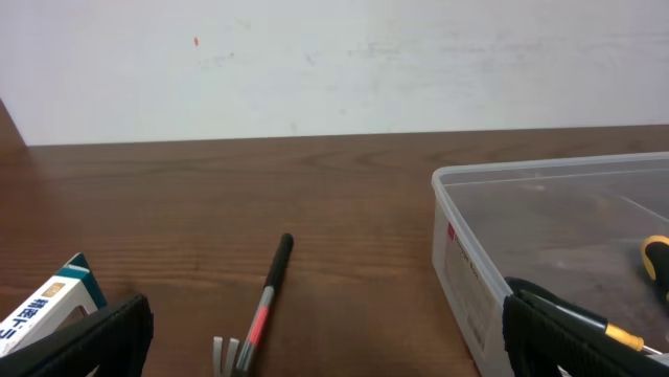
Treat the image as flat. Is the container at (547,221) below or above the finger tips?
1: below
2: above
2: above
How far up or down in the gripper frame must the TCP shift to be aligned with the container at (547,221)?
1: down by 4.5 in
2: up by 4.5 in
1: down by 4.5 in
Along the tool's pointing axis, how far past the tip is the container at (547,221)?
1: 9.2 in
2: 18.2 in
1: 9.2 in
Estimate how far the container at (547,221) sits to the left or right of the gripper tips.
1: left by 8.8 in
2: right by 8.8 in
2: right by 8.8 in
